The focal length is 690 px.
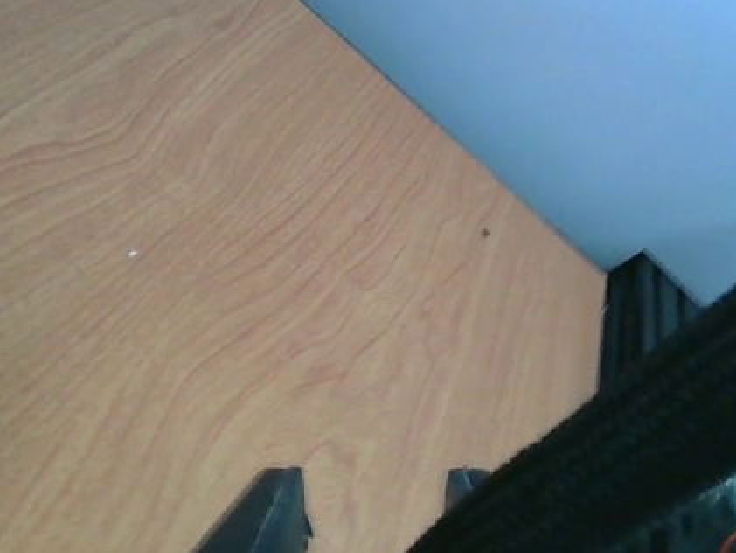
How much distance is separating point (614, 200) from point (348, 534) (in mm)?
396

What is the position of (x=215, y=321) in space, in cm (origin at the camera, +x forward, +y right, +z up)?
(28.1, -6.2, -1.8)

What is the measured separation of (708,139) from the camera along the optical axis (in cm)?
50.8

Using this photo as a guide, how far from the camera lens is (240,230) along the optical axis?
317 mm

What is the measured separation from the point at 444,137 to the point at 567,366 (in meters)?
0.182

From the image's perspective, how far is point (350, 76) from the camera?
0.455m

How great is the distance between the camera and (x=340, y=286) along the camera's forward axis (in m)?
0.336

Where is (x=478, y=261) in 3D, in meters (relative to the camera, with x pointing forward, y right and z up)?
(0.424, 0.068, 0.009)

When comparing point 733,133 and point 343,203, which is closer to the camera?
point 343,203

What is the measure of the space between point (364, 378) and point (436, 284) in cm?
9.3

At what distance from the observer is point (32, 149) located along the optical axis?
27.2 centimetres

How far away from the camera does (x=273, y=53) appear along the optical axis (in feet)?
1.366

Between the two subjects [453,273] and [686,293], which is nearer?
[453,273]

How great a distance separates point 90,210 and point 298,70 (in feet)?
0.630

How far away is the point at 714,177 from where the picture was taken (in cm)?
52.3

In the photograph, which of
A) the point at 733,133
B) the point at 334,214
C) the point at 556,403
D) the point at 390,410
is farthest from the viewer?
the point at 733,133

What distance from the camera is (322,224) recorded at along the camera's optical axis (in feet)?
1.163

